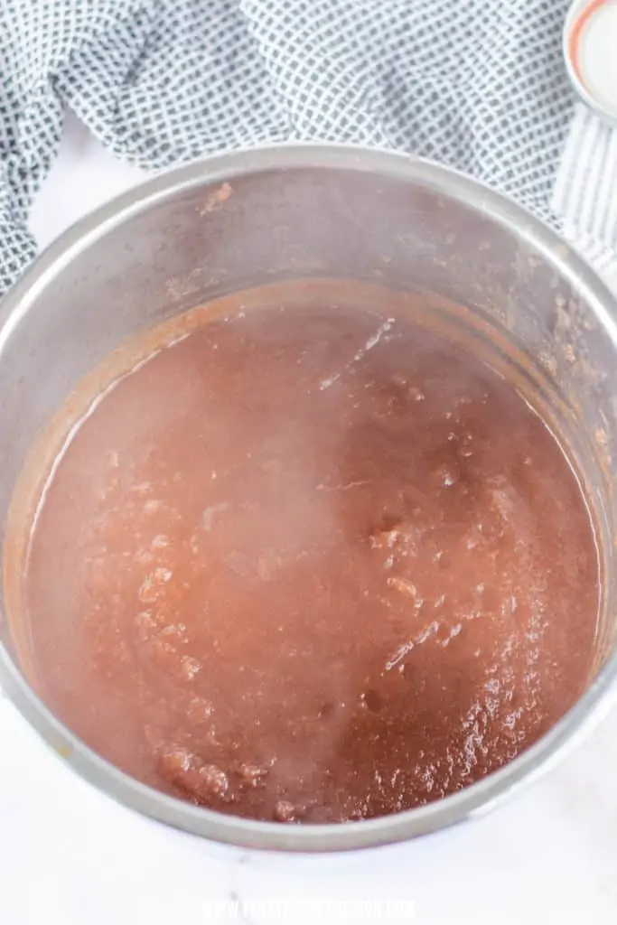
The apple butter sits 61.1 cm from the camera.
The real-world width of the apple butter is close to 21.5 cm.
